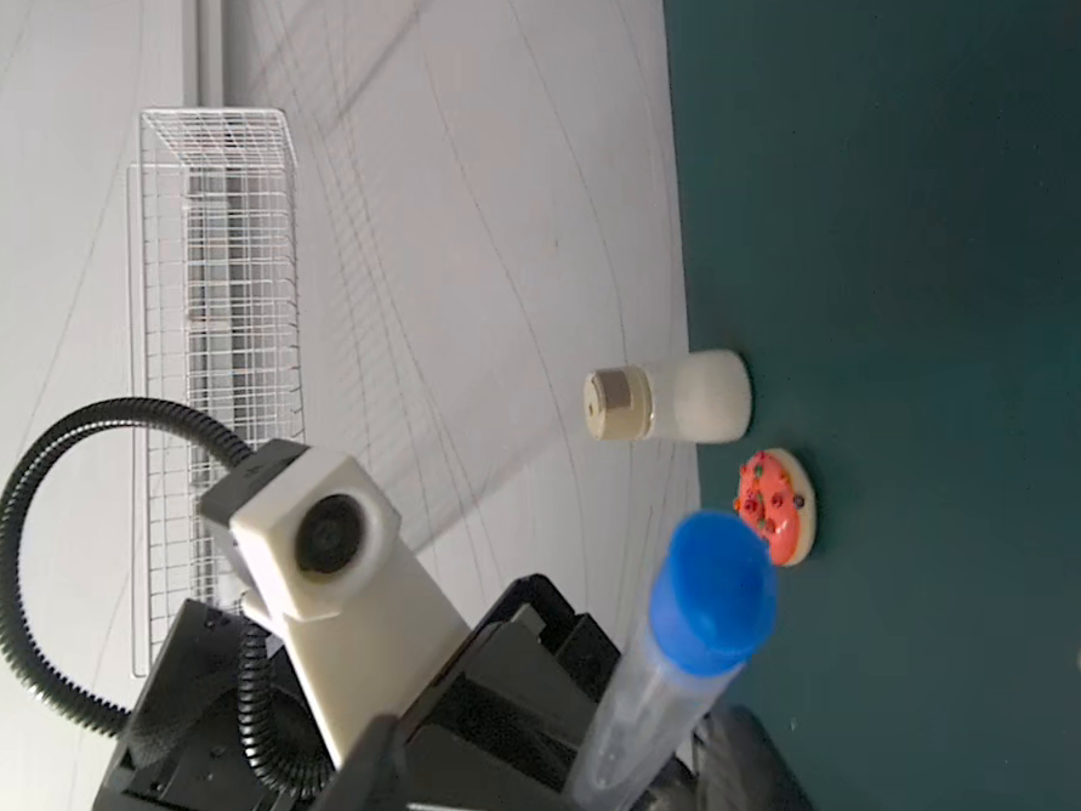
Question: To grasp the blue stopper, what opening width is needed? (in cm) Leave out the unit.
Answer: 1.3

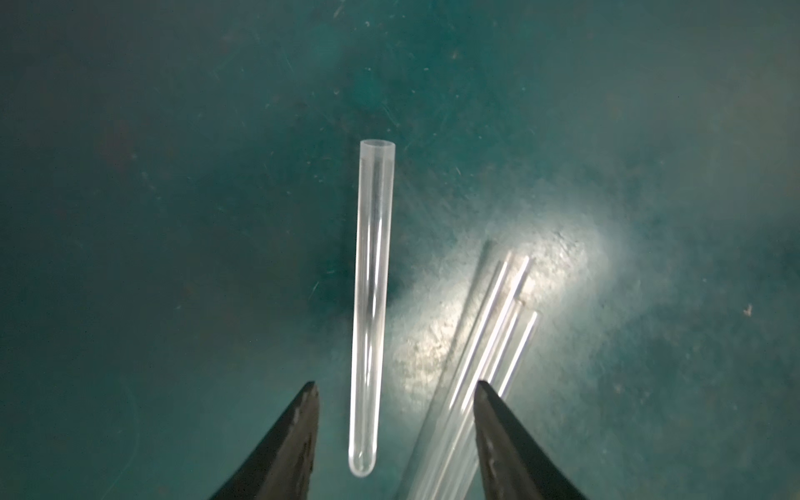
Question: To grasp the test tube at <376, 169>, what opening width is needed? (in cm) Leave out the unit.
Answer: 1.5

